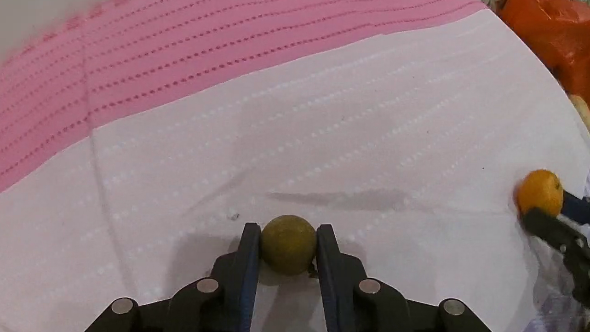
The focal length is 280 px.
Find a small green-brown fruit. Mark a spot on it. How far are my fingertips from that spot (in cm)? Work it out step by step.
Where the fingertips would meet: at (286, 231), depth ≈ 13.1 cm
Small green-brown fruit: at (288, 245), depth ≈ 10.2 cm
Ahead = object depth - fingertip depth = 10.2 - 13.1 = -2.9 cm
Right of the fingertips ≈ 0.1 cm
Down from the fingertips ≈ -0.2 cm
Total distance = √(ahead² + right² + down²) = √((-2.9)² + 0.1² + (-0.2)²) = 2.9 cm
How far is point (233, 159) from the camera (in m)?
0.145
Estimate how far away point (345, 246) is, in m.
0.130
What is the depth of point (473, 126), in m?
0.180
